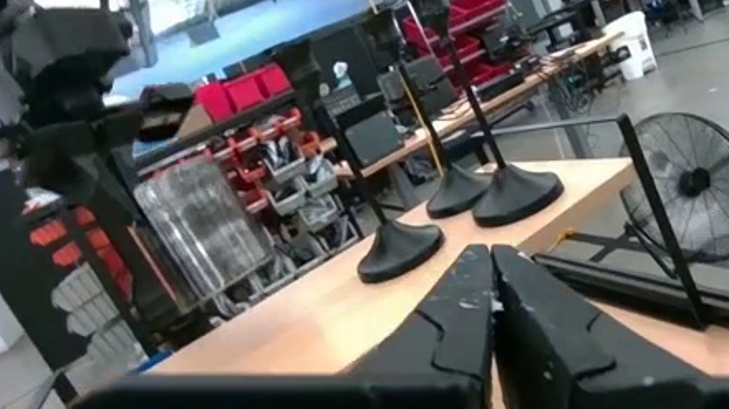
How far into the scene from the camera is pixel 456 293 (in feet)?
0.263

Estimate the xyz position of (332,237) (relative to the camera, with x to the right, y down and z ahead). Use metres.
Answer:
(-0.139, 0.151, 2.543)

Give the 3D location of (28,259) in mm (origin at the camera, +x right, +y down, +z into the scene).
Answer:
(-2243, 359, 3938)

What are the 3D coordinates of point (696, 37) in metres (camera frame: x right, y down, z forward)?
(3.115, -1.568, 4.565)

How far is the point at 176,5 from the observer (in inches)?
188.50

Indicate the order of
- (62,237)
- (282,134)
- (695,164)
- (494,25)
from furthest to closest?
(494,25) > (62,237) > (282,134) > (695,164)

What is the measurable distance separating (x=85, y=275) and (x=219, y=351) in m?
2.589

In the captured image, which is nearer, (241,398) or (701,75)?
(241,398)

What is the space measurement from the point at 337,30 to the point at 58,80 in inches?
187.81

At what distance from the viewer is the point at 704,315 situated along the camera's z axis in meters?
0.380

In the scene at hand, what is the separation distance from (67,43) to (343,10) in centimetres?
501.9

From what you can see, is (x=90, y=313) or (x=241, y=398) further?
(x=90, y=313)

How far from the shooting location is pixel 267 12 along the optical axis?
4956 mm

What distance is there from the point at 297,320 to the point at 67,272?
8.976 feet

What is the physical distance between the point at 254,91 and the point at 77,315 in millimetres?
1351

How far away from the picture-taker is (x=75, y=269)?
2.733m

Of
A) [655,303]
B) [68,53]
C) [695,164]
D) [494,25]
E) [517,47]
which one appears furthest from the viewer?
[494,25]

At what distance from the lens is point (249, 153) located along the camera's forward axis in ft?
7.939

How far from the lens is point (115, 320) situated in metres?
2.746

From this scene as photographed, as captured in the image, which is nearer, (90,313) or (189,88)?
(189,88)

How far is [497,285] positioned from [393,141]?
93.83 inches

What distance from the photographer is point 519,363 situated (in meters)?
0.079

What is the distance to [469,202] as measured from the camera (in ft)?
1.398
